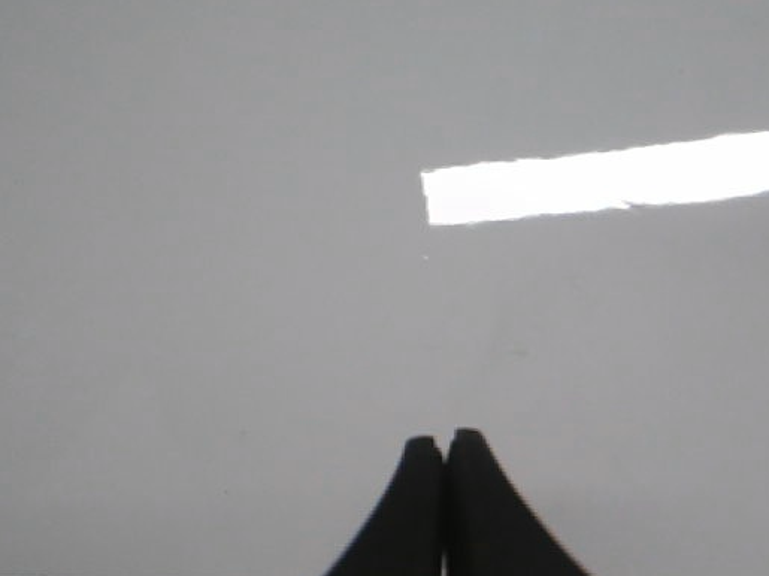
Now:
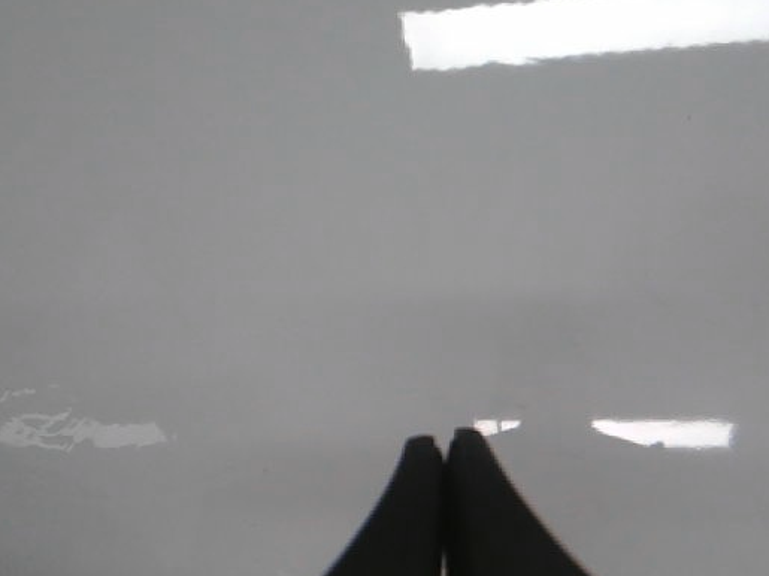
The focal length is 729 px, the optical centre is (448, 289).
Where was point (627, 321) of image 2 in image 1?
[628, 257]
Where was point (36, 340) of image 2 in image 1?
[23, 305]
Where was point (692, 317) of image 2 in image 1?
[694, 250]
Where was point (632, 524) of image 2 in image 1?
[644, 471]
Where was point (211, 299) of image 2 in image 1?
[203, 255]
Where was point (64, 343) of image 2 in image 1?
[51, 306]
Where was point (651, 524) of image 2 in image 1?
[666, 470]
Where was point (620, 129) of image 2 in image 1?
[611, 79]
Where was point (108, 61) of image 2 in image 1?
[127, 47]
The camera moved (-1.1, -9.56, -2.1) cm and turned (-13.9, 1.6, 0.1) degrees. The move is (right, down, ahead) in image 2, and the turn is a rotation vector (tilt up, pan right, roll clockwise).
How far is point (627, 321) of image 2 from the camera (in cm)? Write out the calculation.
Same point in image 1: (628, 257)
Lens distortion: small
Without the rotation = (628, 257) rotated by (13.9, -1.6, -0.1) degrees = (613, 75)
Shift in y = 75 - 321 = -246 px
Pixels from centre = 75 - 289 = -214 px
Depth = (focal length · move down - pixels from centre · move ahead) / shift = (729 · (-9.56) - (-214) · (-2.1)) / (-246) = (-6969.24 - 449.4) / (-246) = -7418.64 / (-246) = 30.2 cm
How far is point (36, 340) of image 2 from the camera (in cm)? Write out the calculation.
Same point in image 1: (23, 305)
Lens distortion: small
Without the rotation = (23, 305) rotated by (13.9, -1.6, -0.1) degrees = (-16, 125)
Shift in y = 125 - 340 = -215 px
Pixels from centre = 125 - 289 = -164 px
Depth = (focal length · move down - pixels from centre · move ahead) / shift = (729 · (-9.56) - (-164) · (-2.1)) / (-215) = (-6969.24 - 344.4) / (-215) = -7313.64 / (-215) = 34.0 cm
